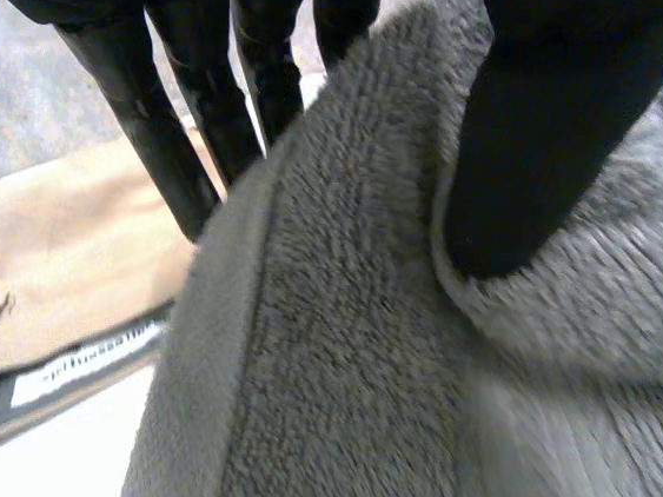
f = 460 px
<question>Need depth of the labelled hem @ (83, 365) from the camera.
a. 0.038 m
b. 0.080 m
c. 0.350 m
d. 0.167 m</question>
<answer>d. 0.167 m</answer>
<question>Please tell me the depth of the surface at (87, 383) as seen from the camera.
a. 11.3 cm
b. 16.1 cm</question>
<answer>b. 16.1 cm</answer>
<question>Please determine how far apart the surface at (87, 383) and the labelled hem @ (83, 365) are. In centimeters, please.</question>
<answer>0.9 cm.</answer>
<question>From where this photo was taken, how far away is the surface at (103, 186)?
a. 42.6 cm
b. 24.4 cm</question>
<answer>b. 24.4 cm</answer>
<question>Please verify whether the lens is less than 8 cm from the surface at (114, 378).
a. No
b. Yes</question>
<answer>a. No</answer>
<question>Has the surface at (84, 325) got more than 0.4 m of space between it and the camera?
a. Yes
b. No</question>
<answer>b. No</answer>
